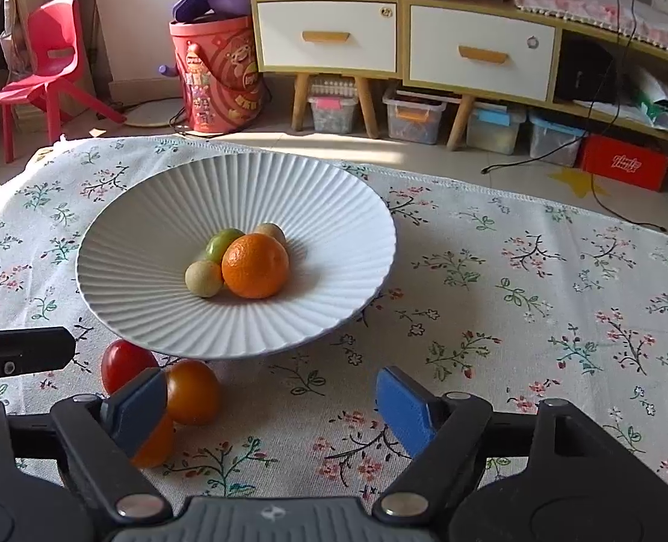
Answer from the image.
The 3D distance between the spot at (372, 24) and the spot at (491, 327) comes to 92.7 cm.
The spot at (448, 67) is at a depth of 98.3 cm.
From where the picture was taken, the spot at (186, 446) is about 20.5 cm away.
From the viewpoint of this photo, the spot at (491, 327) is 27.4 cm away.
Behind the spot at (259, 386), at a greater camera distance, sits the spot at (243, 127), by 102.3 cm.
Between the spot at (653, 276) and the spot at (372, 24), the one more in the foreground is the spot at (653, 276).
